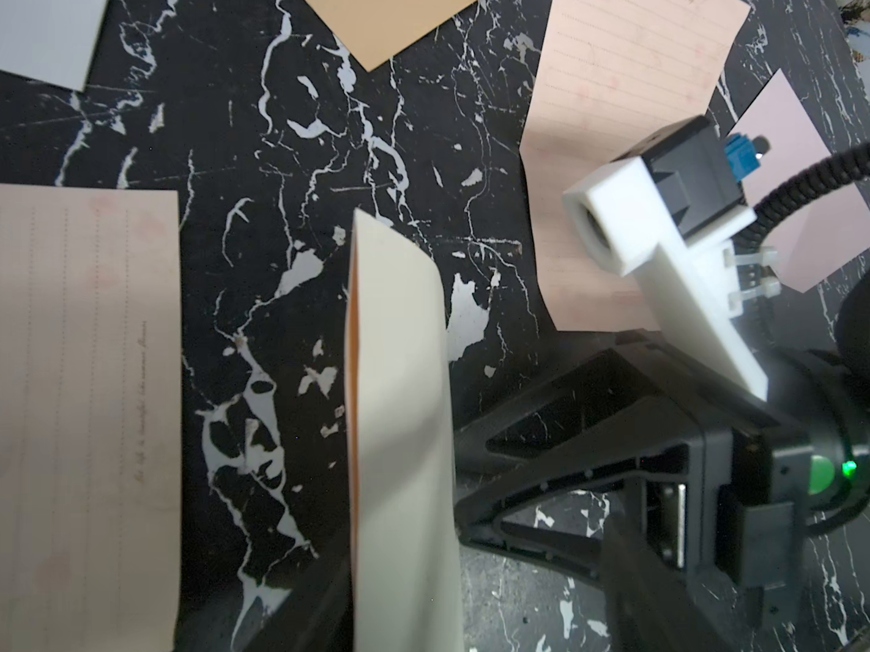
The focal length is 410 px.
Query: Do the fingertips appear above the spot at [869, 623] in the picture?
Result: Yes
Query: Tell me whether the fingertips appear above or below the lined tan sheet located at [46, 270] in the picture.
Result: Below
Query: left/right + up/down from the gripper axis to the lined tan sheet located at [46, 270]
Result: Left 142 mm, up 37 mm
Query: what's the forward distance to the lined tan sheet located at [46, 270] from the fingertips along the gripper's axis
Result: Approximately 60 mm
